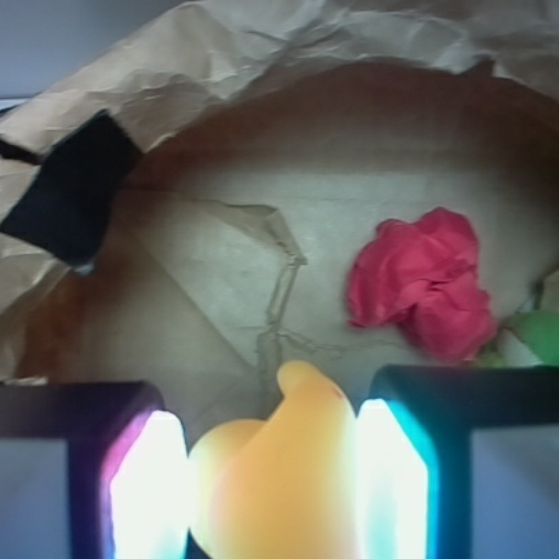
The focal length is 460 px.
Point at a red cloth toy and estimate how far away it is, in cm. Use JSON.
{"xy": [414, 273], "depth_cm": 14.9}
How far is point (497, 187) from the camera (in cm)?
18.7
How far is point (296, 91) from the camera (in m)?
0.184
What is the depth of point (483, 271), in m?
0.187
